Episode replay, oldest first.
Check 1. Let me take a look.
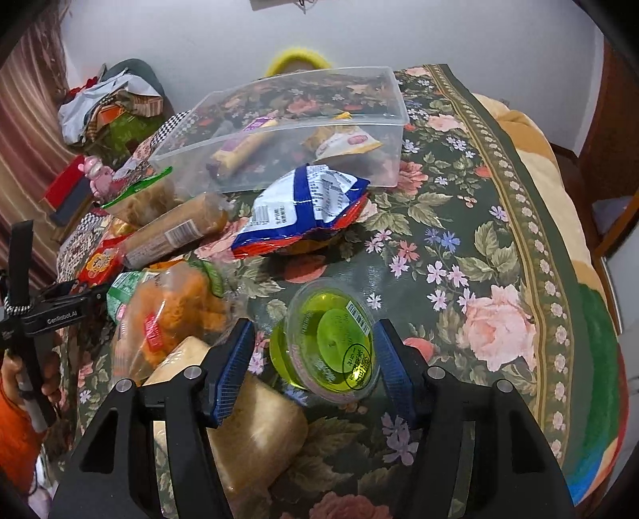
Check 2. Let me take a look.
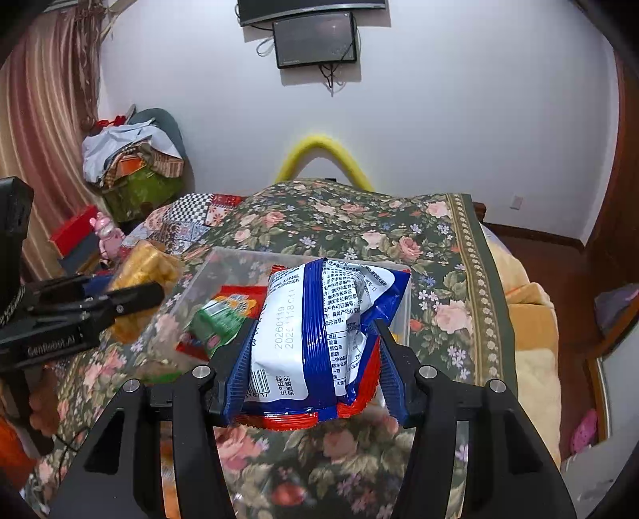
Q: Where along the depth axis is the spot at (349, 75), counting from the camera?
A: 0.944 m
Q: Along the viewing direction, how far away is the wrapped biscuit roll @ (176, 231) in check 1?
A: 0.185 m
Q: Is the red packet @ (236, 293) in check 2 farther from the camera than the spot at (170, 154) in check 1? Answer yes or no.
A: yes
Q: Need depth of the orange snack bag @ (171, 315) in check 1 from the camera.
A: 0.115 m
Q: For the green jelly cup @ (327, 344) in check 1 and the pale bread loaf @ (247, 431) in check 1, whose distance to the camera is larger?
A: the green jelly cup
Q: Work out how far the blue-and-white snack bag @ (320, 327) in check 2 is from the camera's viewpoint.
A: 0.096 m
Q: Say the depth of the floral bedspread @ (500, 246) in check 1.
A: 0.140 m
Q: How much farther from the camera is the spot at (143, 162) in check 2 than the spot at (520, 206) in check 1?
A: 0.972 m
